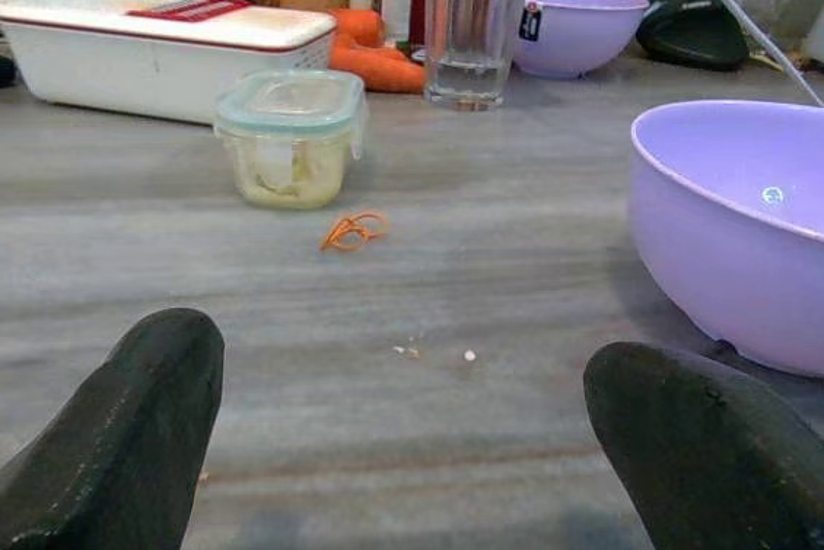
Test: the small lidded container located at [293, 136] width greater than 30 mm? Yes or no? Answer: Yes.
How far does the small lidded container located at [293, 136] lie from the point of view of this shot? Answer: The depth is 261 mm.
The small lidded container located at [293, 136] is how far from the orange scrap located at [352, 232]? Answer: I get 50 mm.
